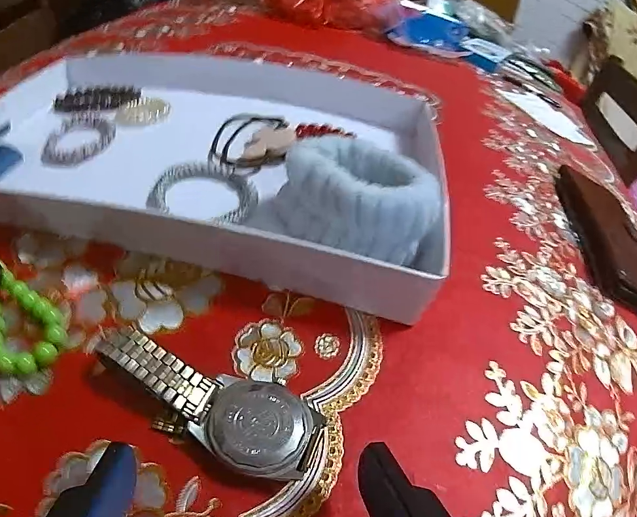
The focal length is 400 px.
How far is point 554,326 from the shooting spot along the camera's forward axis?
8.22 inches

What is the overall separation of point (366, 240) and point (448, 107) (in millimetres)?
316

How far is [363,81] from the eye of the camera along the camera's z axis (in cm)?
41.5

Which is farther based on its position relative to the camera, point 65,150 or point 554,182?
point 554,182

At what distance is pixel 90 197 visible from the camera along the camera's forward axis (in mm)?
208

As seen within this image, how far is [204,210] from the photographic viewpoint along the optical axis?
0.687 feet

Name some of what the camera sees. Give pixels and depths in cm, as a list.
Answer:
- red tablecloth (417,405): 15.6 cm
- watch (237,405): 12.7 cm

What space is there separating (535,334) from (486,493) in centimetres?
9.9

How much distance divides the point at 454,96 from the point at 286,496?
47.6cm

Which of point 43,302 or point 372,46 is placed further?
point 372,46

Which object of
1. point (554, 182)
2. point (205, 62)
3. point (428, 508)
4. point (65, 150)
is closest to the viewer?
point (428, 508)

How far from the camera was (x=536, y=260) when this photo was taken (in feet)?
0.814

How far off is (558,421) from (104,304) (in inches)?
8.84

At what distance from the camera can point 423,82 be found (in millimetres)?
464

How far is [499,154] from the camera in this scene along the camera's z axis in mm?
358

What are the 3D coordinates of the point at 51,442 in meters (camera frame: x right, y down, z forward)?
(-0.098, 0.065, 0.113)

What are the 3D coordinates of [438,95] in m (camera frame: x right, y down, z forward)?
(0.147, -0.198, 0.440)

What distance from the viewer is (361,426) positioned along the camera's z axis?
14.5 cm
